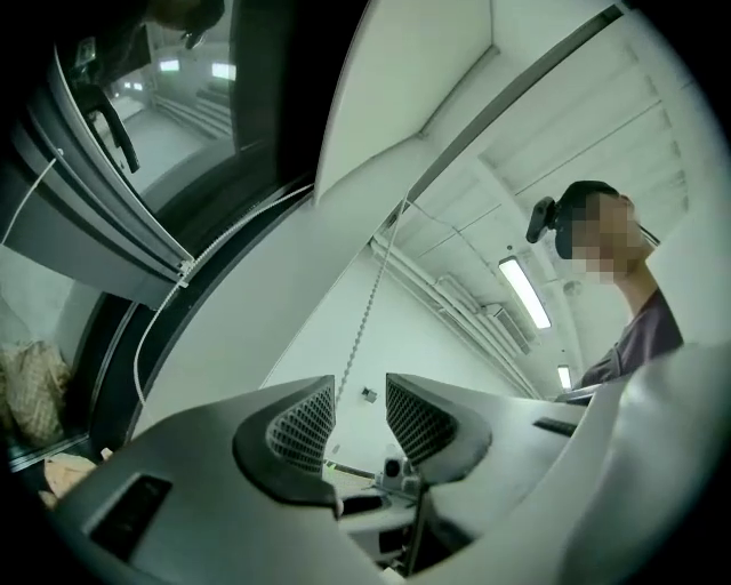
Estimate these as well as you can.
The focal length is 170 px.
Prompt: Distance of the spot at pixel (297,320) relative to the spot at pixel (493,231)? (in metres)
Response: Approx. 1.767 m.

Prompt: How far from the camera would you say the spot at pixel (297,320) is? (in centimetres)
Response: Approx. 39.2 cm.

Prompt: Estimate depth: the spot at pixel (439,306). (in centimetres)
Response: Approx. 221.8 cm.

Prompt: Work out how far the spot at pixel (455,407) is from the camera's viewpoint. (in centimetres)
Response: Approx. 6.2 cm.

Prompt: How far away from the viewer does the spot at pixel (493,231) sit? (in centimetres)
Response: Approx. 133.4 cm.

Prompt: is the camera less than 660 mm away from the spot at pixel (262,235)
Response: Yes.

